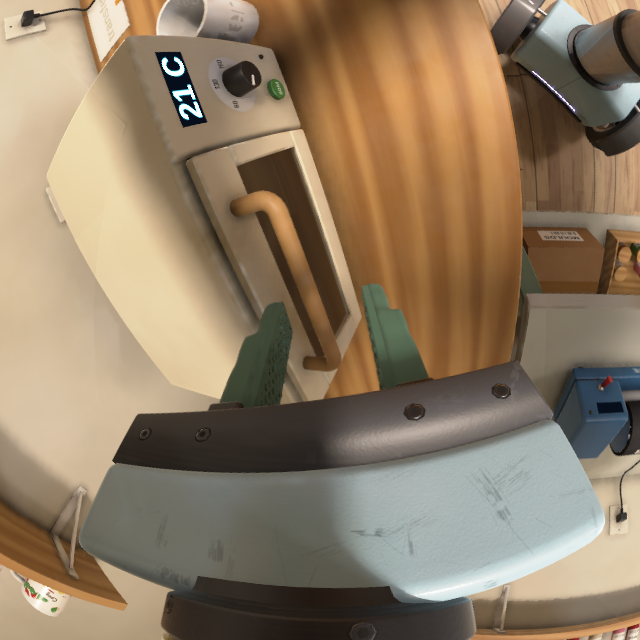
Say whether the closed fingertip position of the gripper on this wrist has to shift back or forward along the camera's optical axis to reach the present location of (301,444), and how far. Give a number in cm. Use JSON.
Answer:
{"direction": "back", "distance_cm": 9.6}

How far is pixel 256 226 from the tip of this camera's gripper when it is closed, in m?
0.108

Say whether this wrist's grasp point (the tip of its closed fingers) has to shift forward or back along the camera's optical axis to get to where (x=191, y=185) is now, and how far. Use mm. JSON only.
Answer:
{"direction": "forward", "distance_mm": 20}

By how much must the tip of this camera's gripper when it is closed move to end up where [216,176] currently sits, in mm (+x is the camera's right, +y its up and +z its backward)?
(-76, 95, -24)

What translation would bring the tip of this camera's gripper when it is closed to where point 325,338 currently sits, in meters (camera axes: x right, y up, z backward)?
(0.002, -0.021, -0.087)

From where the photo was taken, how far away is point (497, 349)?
388mm

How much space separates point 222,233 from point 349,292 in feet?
0.711

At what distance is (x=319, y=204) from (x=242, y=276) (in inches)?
5.80

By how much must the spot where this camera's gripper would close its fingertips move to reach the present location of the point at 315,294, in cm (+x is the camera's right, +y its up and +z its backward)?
(-0.6, 1.4, -6.6)

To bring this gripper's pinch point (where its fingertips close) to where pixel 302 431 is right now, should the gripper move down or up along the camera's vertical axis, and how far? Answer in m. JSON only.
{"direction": "down", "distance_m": 0.030}

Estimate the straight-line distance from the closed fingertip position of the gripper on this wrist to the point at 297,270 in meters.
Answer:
0.063

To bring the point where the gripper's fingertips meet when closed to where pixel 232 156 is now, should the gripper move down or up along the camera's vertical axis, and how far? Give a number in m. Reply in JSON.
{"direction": "up", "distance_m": 0.120}

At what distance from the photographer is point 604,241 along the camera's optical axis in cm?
69.2

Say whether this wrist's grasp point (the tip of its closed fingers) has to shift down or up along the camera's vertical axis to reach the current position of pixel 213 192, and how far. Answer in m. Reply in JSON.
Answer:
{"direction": "up", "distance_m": 0.082}

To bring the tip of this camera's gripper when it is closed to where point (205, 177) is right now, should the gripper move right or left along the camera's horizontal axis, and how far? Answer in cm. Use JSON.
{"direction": "left", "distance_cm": 8.1}

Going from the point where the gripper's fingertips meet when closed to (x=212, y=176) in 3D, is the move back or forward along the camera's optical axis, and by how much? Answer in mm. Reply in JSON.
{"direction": "forward", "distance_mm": 21}

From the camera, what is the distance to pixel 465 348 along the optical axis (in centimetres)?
41.3

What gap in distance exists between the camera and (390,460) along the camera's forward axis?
49 millimetres

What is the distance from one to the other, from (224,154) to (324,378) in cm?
24.4

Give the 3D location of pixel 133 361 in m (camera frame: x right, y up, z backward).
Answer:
(-0.359, -0.080, -0.471)
